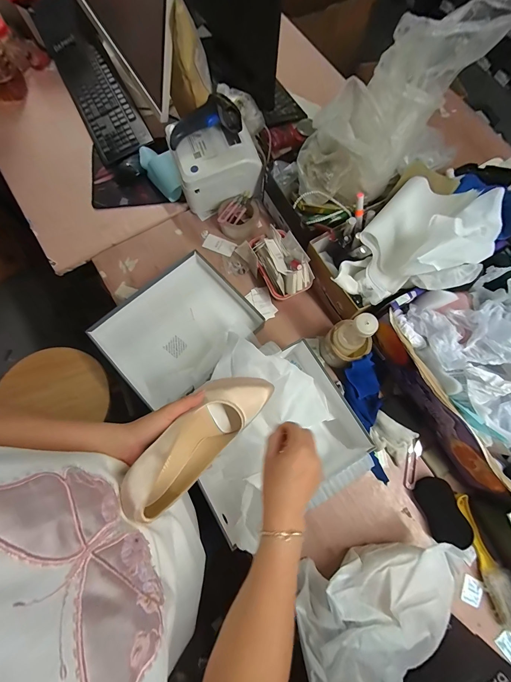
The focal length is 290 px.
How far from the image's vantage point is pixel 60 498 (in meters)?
0.237

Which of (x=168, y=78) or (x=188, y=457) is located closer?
(x=188, y=457)

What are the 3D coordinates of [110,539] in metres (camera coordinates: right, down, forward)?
(-0.125, 0.170, 0.248)

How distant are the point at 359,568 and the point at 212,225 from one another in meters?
0.805

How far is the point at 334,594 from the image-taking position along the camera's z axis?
0.470 meters

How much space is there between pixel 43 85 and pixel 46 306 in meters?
0.903

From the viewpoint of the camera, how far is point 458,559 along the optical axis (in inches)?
18.85

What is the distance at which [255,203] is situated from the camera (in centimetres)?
71.7

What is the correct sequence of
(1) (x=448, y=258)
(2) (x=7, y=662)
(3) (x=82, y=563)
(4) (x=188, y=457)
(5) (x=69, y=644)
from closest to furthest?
(2) (x=7, y=662), (5) (x=69, y=644), (3) (x=82, y=563), (4) (x=188, y=457), (1) (x=448, y=258)

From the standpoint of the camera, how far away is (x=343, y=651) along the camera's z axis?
17.43 inches

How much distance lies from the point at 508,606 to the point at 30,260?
1.840 m

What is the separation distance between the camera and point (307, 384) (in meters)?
0.555

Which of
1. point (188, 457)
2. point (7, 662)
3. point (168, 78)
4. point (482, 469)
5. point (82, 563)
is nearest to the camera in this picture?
point (7, 662)

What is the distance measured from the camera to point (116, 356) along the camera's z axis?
0.639 metres

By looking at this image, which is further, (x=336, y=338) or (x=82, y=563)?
(x=336, y=338)

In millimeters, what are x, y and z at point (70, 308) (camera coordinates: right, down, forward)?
(-930, -162, 1452)

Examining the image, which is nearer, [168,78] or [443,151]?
[168,78]

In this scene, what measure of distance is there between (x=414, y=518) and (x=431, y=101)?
79.5cm

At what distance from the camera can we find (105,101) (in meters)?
0.782

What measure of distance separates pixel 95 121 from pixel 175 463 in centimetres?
90.6

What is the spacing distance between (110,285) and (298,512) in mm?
629

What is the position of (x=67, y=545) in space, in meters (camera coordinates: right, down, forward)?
(-0.144, 0.156, 0.221)

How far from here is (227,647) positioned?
0.973 feet
